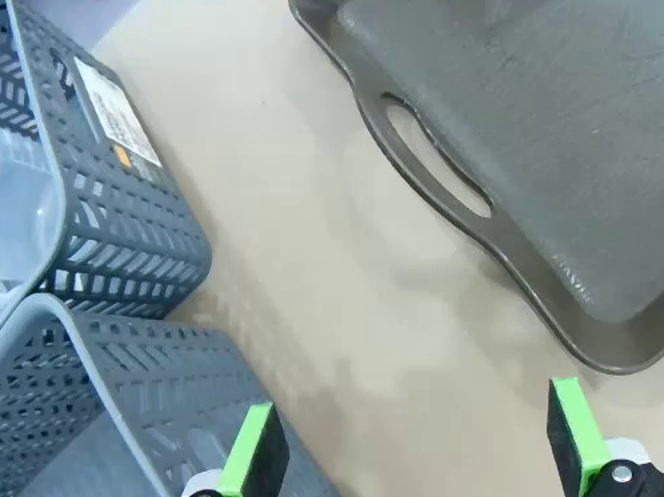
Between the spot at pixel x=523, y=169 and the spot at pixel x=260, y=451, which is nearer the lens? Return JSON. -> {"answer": "spot at pixel x=260, y=451"}
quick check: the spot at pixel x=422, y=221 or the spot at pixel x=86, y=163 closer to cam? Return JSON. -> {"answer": "spot at pixel x=86, y=163"}
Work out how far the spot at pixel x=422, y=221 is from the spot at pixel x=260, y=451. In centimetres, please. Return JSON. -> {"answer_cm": 16.2}
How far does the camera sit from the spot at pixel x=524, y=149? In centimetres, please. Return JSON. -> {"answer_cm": 23.3}
